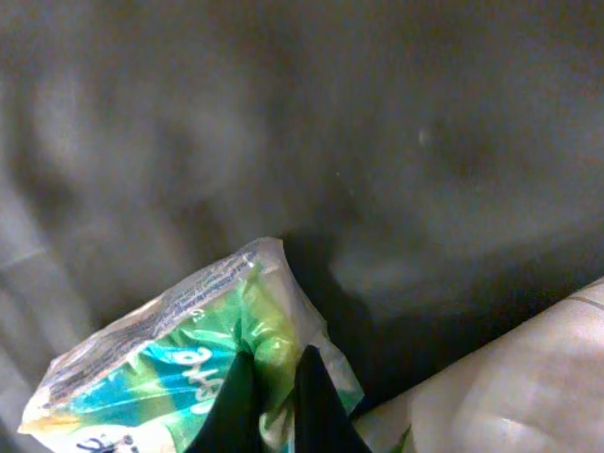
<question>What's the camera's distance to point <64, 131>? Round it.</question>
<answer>10 cm</answer>
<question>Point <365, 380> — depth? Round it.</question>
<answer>11 cm</answer>
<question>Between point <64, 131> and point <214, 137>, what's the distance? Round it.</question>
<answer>4 cm</answer>
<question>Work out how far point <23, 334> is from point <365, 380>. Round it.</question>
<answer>10 cm</answer>
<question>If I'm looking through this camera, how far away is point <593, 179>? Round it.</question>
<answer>10 cm</answer>
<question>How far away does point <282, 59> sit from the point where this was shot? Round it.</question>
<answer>10 cm</answer>
